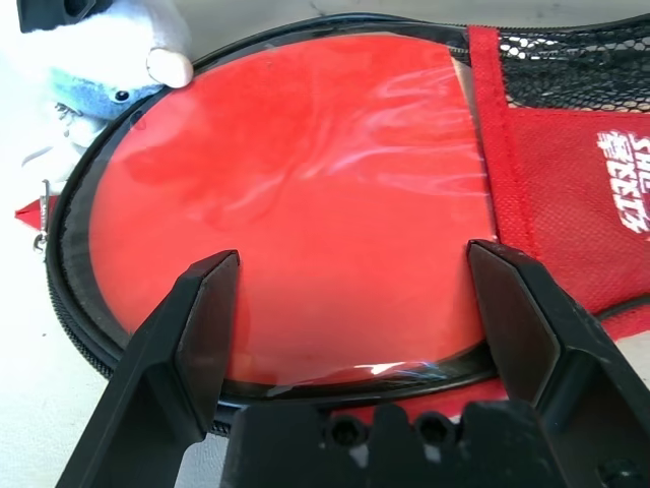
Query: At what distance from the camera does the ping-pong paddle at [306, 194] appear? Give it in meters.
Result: Approximately 0.145 meters
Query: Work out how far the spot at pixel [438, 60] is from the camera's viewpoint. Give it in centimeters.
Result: Approximately 16.6 centimeters
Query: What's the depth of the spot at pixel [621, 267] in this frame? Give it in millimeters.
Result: Approximately 118 millimeters
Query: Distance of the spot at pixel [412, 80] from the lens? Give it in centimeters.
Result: Approximately 16.4 centimeters
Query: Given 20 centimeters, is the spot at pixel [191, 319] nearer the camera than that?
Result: Yes
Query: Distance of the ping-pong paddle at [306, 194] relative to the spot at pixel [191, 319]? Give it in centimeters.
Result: Approximately 7.0 centimeters
